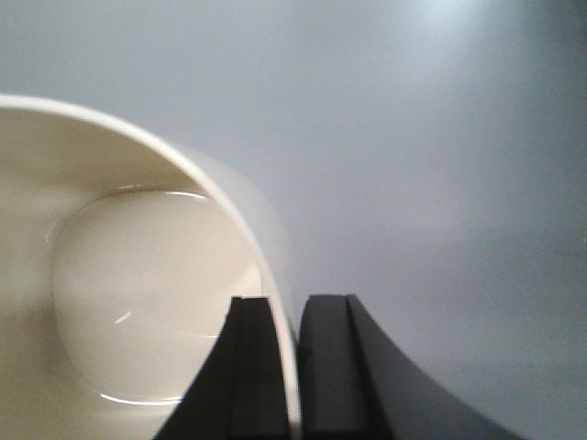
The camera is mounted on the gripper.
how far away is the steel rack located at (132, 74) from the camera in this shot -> The camera can't see the steel rack from here.
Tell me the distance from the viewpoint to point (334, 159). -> about 118.9 cm
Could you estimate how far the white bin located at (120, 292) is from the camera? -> about 16.8 cm
